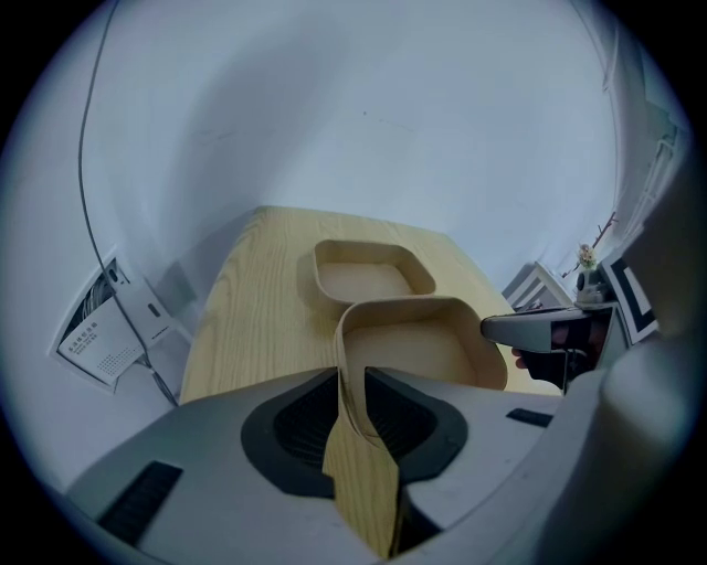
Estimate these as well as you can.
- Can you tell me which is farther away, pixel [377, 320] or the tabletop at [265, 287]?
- The tabletop at [265, 287].
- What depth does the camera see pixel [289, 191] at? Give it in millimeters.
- 350 mm.
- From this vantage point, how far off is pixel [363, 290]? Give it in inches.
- 9.4 in.
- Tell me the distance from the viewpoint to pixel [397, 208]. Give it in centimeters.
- 43.4 cm.
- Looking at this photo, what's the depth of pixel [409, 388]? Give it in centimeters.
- 7.4 cm.
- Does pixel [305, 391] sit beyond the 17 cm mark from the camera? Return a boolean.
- False
